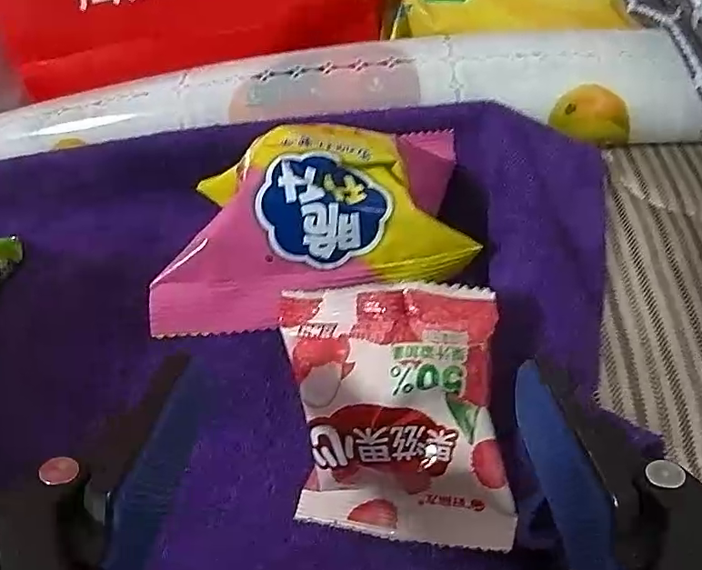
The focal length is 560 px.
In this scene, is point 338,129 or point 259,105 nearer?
point 338,129

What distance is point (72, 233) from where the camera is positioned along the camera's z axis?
24.6 centimetres

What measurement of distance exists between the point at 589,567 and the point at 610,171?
0.697 ft

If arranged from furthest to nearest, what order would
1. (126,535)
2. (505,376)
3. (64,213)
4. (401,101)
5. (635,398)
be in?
(64,213)
(401,101)
(635,398)
(505,376)
(126,535)

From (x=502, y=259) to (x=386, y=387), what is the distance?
7.5 centimetres

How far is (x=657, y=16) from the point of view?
232 mm

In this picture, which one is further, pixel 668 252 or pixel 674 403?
pixel 668 252

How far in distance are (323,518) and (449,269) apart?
89 millimetres

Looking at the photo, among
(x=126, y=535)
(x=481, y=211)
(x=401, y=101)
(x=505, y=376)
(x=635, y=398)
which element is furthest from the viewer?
(x=401, y=101)

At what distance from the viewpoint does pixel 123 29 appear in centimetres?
26.0

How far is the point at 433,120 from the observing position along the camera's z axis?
220mm

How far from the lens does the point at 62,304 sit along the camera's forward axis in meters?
0.224

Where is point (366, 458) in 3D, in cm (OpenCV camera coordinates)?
(0.4, 4.5, 14.1)

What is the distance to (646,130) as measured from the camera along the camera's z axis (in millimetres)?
225

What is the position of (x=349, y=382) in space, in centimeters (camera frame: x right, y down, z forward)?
(0.0, 2.5, 14.3)

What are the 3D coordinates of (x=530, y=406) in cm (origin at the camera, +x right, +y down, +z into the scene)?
(3.3, 2.3, 10.0)

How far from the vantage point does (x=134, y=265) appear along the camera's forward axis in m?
0.230

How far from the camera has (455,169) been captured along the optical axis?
0.710ft

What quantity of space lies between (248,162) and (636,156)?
0.606ft

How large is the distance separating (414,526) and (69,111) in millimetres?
238

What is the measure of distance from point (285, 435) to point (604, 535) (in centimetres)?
12.8

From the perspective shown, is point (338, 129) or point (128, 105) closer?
point (338, 129)

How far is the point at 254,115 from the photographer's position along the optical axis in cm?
23.0
